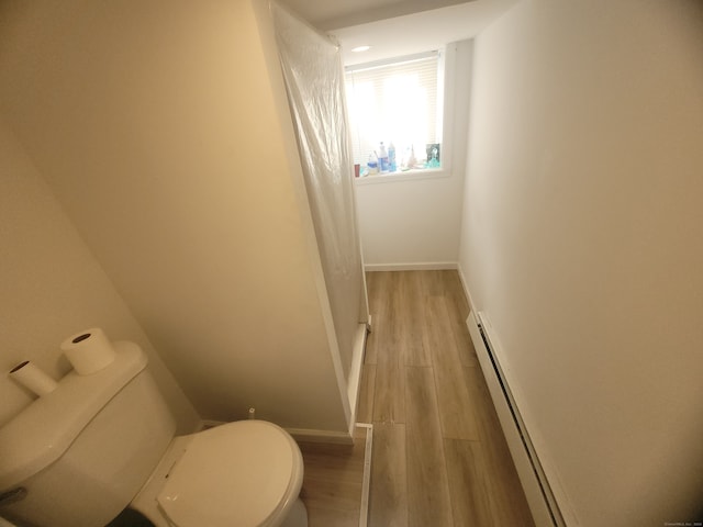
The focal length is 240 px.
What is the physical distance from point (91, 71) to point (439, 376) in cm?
190

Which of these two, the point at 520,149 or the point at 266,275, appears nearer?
the point at 266,275

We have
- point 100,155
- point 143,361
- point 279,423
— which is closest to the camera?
point 100,155

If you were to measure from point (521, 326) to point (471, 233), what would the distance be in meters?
1.02

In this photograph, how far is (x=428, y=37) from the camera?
4.75ft

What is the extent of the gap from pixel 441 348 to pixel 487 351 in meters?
0.36

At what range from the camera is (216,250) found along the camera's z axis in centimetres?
81

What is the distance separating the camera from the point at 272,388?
1126mm

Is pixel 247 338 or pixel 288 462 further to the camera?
pixel 247 338

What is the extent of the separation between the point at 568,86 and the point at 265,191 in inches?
35.8

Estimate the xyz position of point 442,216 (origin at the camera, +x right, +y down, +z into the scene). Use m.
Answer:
(0.84, -0.43, 2.27)

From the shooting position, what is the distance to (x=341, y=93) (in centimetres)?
129

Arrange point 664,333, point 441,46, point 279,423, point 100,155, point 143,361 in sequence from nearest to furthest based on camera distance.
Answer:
point 664,333 → point 100,155 → point 143,361 → point 279,423 → point 441,46

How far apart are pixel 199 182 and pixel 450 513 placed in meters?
1.52

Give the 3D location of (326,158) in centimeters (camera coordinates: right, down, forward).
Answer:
(-10, -43, 101)

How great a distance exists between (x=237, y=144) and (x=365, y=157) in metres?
1.86

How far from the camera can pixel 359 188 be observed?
225 cm

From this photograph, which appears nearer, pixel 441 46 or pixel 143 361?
pixel 143 361

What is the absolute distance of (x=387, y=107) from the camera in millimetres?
2082

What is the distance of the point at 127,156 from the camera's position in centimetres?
70

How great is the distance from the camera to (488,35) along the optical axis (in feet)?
4.46

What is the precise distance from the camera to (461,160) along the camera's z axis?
202 centimetres

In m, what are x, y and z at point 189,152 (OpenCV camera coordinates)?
(-0.45, -0.31, 0.67)
